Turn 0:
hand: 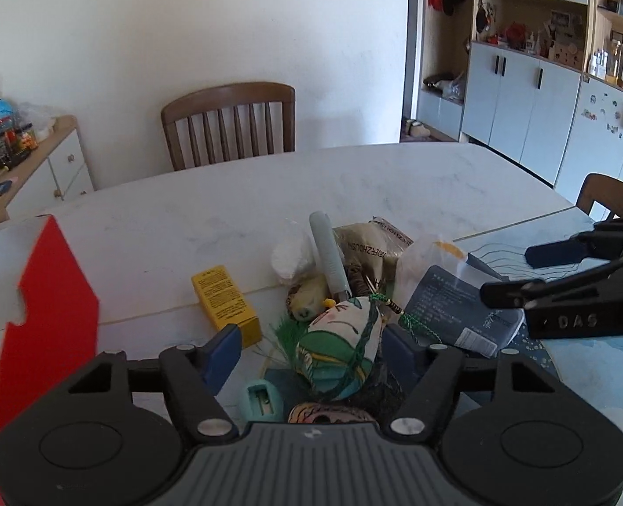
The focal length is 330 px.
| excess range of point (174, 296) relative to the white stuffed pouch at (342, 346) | 5 inches |
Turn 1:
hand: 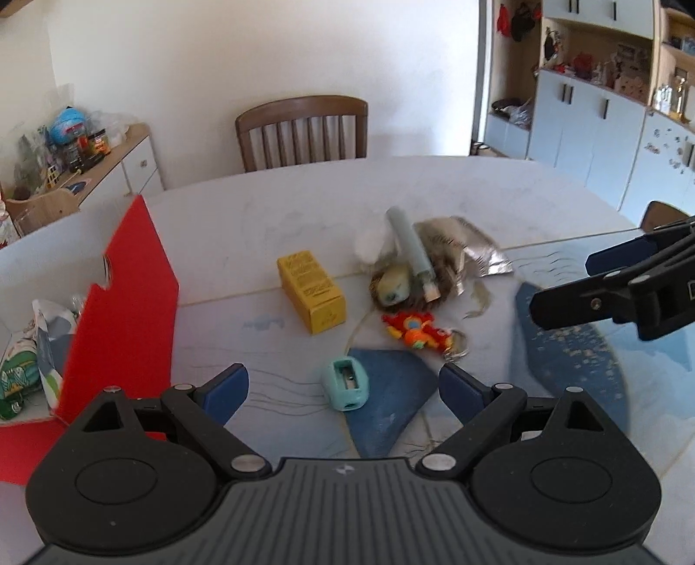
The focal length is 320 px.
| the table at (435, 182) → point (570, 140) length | 85 inches |
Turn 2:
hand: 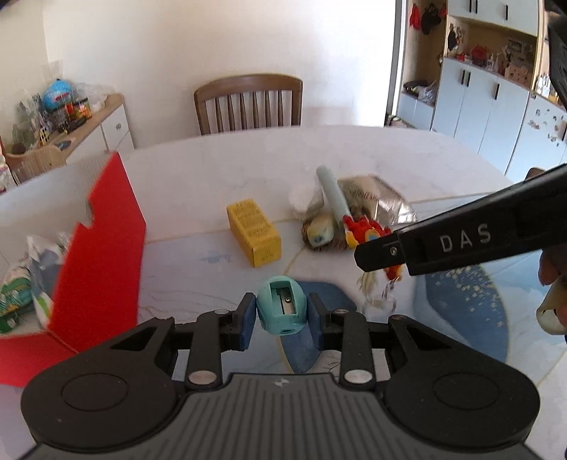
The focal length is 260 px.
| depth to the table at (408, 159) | 17 inches |
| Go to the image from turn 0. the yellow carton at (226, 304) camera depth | 10 inches |
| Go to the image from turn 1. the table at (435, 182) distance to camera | 18 inches |
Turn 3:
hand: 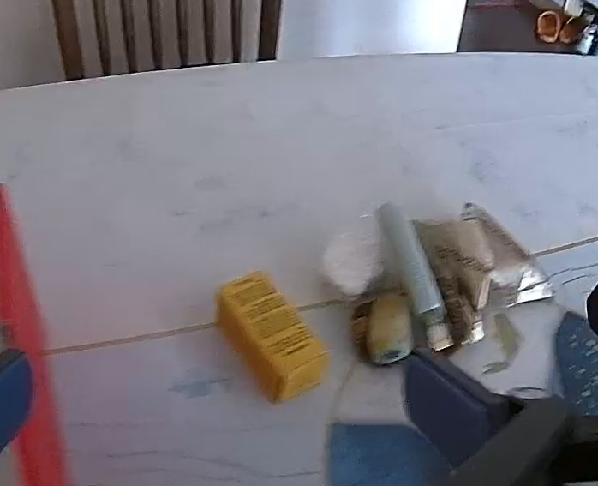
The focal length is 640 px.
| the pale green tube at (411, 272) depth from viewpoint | 15 inches |
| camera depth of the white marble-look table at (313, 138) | 21 inches |
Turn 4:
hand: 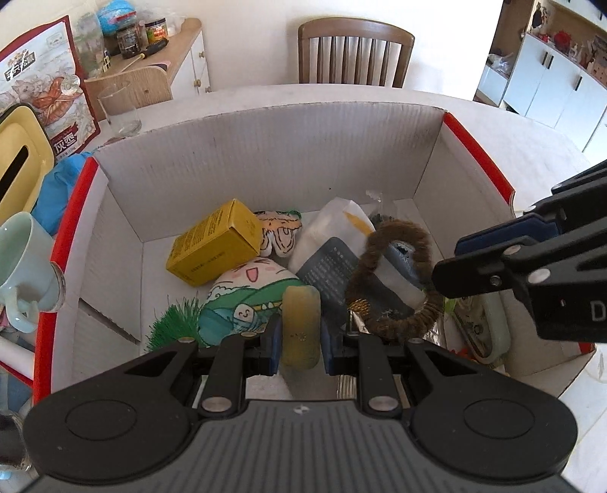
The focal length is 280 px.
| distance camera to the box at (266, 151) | 8 inches |
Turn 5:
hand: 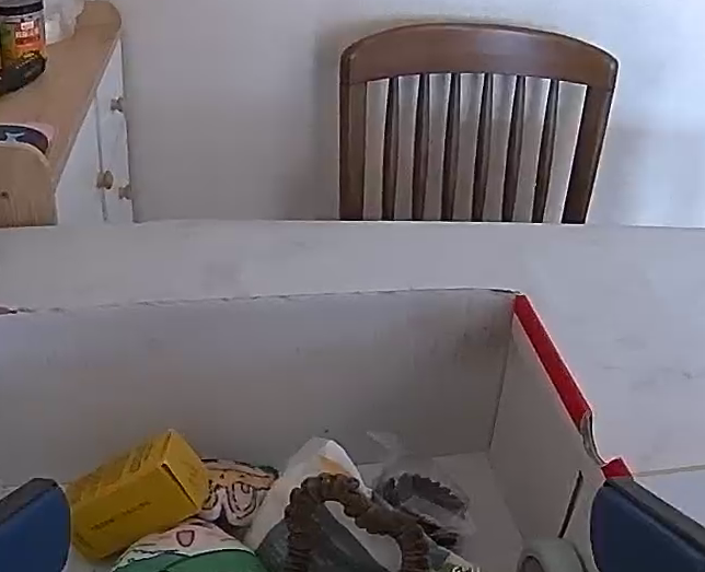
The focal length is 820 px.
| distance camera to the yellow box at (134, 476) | 14 inches |
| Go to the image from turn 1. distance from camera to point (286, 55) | 35 inches |
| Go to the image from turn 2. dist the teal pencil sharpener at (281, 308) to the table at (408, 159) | 16 inches |
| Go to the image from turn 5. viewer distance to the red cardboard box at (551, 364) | 14 inches |
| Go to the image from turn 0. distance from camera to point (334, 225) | 15 inches |
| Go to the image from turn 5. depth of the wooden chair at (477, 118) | 51 inches |
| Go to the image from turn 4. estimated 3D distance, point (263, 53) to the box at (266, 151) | 38 inches |
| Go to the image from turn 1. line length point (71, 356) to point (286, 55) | 45 inches |
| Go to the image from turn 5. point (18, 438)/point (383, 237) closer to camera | point (18, 438) |
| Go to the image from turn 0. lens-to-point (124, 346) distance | 10 inches |
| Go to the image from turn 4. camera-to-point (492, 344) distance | 6 inches |
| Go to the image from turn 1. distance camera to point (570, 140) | 68 inches |
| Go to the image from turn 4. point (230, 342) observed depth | 4 inches |
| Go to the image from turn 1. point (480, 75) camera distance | 92 inches |
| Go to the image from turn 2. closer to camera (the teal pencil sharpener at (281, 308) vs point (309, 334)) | the teal pencil sharpener at (281, 308) |
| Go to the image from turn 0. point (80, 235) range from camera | 15 inches |
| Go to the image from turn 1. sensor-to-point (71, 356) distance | 4 inches |
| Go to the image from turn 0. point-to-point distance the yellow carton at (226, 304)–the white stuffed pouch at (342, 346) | 4 inches |
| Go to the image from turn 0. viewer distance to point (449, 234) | 14 inches |
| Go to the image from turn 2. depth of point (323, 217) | 11 inches |
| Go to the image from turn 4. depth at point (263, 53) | 34 inches |
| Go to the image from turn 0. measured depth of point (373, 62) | 45 inches |
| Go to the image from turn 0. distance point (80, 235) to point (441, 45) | 127 inches |
